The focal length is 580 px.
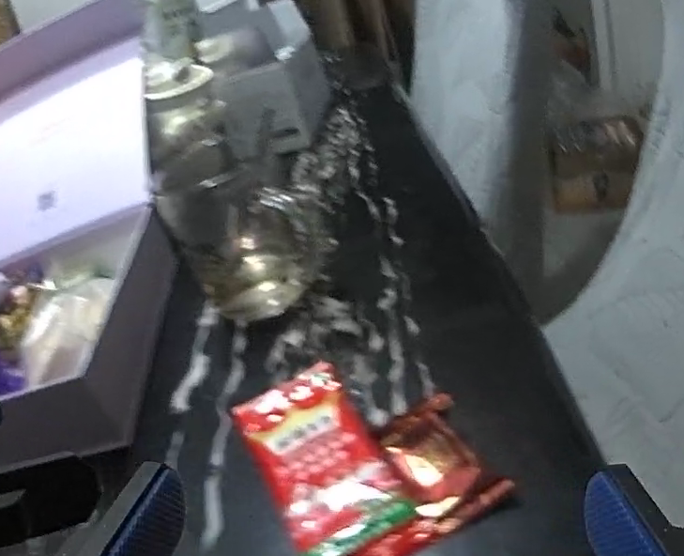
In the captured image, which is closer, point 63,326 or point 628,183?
point 63,326

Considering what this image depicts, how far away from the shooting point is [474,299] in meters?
0.35

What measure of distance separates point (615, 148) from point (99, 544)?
1.75m

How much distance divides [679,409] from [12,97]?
0.74 metres

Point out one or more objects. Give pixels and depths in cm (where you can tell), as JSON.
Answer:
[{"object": "glass mug", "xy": [256, 257]}, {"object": "open lavender box", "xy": [68, 408], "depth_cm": 30.7}]

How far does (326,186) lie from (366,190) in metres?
0.05

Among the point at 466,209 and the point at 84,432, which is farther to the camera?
the point at 466,209

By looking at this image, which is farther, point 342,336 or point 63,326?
point 63,326

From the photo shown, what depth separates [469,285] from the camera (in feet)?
1.19

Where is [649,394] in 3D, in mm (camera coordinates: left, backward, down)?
(-274, -457, 103)

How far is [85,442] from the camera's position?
32.1 cm

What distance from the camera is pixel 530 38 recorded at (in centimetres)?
59.6

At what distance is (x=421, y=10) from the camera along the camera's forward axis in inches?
35.52

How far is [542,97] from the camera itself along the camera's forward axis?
25.81 inches

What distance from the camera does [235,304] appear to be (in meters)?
0.39

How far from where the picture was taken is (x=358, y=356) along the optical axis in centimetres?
33.5

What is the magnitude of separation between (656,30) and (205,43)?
1780 mm

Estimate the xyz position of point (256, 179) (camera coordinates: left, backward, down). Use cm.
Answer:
(5.1, -34.1, -5.9)
